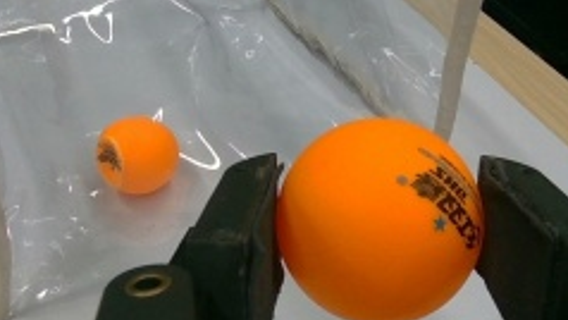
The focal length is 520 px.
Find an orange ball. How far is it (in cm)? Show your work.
Position in the image: (137, 144)
Opposite edges: (96, 155), (177, 155)
Size in pixels = 177 − 96 = 81 px
True size ≈ 3.8 cm
Depth = focal length × true size ÷ size in pixels = 520 × 3.8 ÷ 81 = 24.4 cm
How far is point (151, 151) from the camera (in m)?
0.252
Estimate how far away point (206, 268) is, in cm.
7.1
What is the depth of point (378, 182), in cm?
8.4
